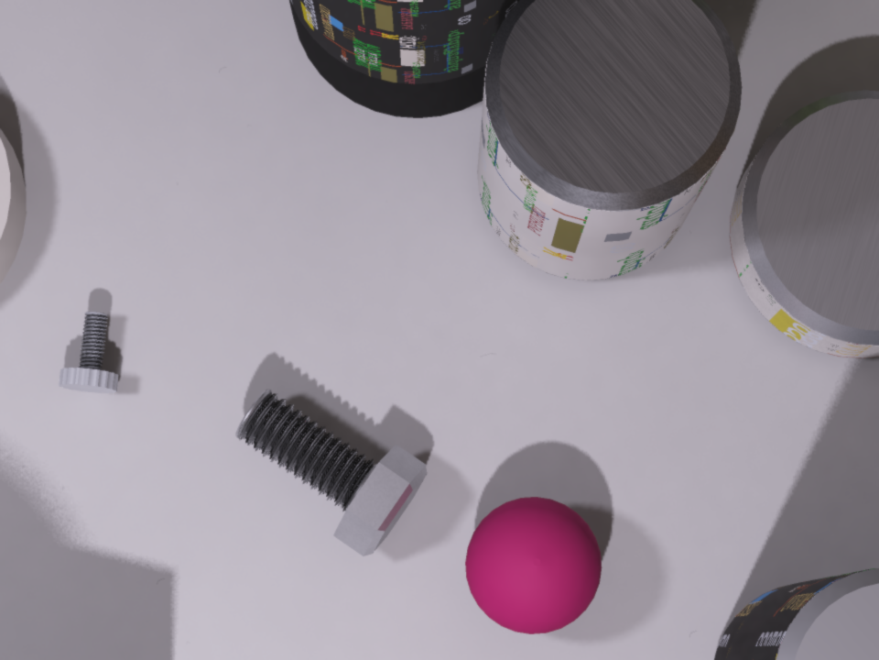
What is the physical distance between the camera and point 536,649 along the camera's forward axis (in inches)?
24.25

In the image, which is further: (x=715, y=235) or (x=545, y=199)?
(x=715, y=235)

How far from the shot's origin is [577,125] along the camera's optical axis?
53.2 cm

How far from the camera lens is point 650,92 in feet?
1.752

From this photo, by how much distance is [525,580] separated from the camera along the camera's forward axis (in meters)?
0.577

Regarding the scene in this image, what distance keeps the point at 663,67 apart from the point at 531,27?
0.129 ft

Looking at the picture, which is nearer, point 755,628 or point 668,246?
point 755,628

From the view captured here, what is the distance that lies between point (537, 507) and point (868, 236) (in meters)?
0.138

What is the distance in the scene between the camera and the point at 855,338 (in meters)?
0.601

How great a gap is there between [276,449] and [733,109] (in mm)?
185

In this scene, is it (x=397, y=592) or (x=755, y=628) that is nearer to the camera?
(x=755, y=628)

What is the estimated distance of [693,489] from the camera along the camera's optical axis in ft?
2.050

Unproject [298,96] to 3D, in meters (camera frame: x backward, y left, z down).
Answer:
(-0.648, 0.049, -0.081)

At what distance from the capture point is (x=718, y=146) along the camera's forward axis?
0.533 m

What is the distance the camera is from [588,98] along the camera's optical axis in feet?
1.751

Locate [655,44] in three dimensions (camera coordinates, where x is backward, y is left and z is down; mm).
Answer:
(-536, -62, -82)
